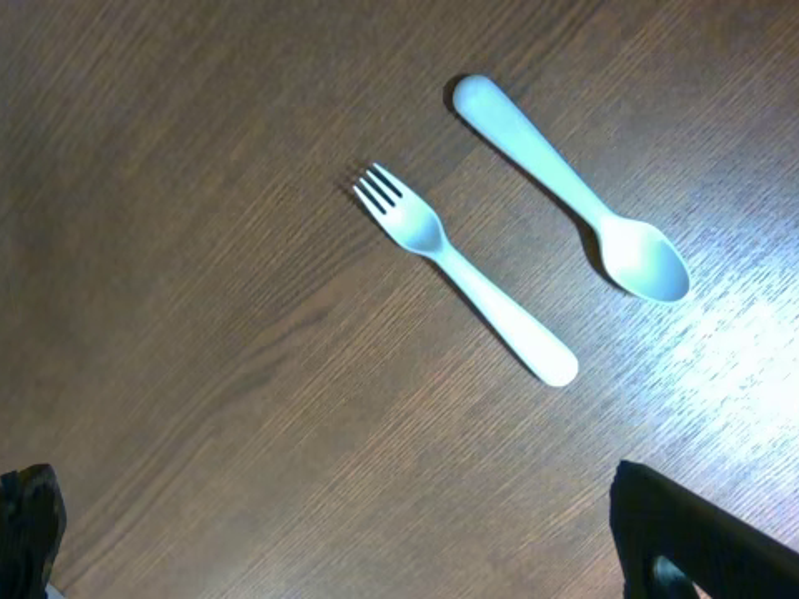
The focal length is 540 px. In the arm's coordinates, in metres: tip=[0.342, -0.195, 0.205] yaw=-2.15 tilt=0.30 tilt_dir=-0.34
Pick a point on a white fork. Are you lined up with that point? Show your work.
White fork: pixel (400, 210)
Where the gripper would land: (353, 307)
Error right in the image ~ 0.024 m
Error up in the image ~ 0.054 m
Image right, in the arm's axes = (cos(yaw), sin(yaw)) = (cos(-2.15), sin(-2.15)) = (-0.547, -0.837)
Image up, in the arm's axes = (-sin(yaw), cos(yaw)) = (0.837, -0.547)
Move = error right * image right + error up * image up = 0.024 * (-0.547, -0.837) + 0.054 * (0.837, -0.547) = (0.032, -0.050) m
Goal = tip + move = (0.342, -0.195) + (0.032, -0.050) = (0.374, -0.245) m
Length of the move = sqrt(0.032**2 + (-0.050)**2) = 0.059 m
Lined up (within 0.02 m)? 0.059 >= 0.02, so no
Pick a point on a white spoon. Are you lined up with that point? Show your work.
White spoon: pixel (645, 263)
Where the gripper would land: (353, 307)
Error right in the image ~ 0.153 m
Error up in the image ~ 0.027 m
Image right, in the arm's axes = (cos(yaw), sin(yaw)) = (cos(-2.15), sin(-2.15)) = (-0.547, -0.837)
Image up, in the arm's axes = (-sin(yaw), cos(yaw)) = (0.837, -0.547)
Move = error right * image right + error up * image up = 0.153 * (-0.547, -0.837) + 0.027 * (0.837, -0.547) = (-0.061, -0.143) m
Goal = tip + move = (0.342, -0.195) + (-0.061, -0.143) = (0.281, -0.338) m
Length of the move = sqrt((-0.061)**2 + (-0.143)**2) = 0.155 m
Lined up (within 0.02 m)? 0.155 >= 0.02, so no
